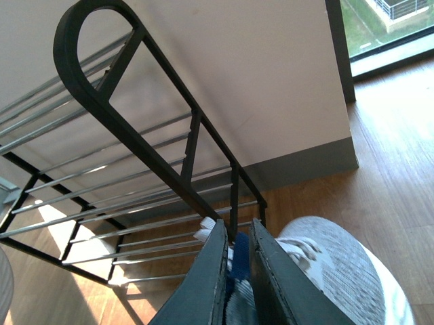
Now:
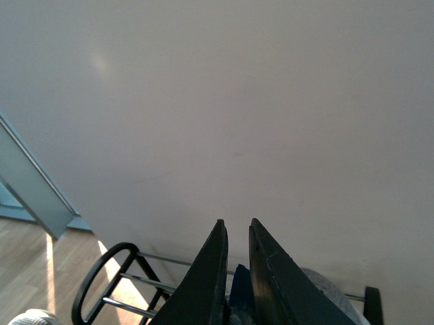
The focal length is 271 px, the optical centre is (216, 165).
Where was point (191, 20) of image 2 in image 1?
out of view
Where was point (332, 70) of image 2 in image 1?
out of view
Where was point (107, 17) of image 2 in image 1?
out of view
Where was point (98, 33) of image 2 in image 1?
out of view
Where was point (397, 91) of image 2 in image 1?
out of view
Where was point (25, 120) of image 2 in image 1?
out of view
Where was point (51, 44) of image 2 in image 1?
out of view
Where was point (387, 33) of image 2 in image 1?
out of view
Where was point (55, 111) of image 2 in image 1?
out of view
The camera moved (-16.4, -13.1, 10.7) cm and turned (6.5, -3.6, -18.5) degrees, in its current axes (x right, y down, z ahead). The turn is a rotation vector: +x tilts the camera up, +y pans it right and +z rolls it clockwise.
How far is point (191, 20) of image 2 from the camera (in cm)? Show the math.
Same point in image 1: out of view, so can't triangulate
Estimated depth ~ 29.8 cm
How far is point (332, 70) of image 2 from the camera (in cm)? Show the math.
Same point in image 1: out of view, so can't triangulate
Estimated depth ~ 28.0 cm
